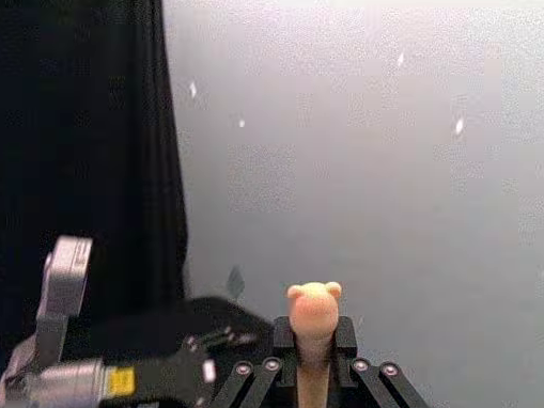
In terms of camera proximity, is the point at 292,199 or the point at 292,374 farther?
the point at 292,199

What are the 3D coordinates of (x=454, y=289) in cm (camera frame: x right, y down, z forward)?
(21.9, 10.3, 49.4)

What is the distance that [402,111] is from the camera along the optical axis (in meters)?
0.517

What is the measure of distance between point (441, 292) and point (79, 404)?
0.401 m

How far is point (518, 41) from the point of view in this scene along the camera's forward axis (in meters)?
0.400

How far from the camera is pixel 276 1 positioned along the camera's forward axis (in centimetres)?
67.6

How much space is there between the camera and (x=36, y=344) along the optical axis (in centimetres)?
31.8

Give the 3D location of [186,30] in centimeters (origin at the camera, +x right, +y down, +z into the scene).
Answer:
(-18.5, -37.8, 91.4)

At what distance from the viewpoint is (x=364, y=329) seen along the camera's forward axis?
2.023 ft

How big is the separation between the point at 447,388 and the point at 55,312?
17.97 inches

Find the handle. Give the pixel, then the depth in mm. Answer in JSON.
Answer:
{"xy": [314, 329], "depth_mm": 139}

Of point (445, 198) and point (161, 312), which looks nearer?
point (445, 198)

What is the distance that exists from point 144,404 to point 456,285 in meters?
0.359

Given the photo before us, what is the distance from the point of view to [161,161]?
3.249ft

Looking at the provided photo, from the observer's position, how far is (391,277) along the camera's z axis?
0.565 m

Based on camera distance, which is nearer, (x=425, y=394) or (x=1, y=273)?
(x=425, y=394)

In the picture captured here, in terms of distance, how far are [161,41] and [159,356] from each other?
68.9cm

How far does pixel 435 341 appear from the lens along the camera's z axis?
1.715ft
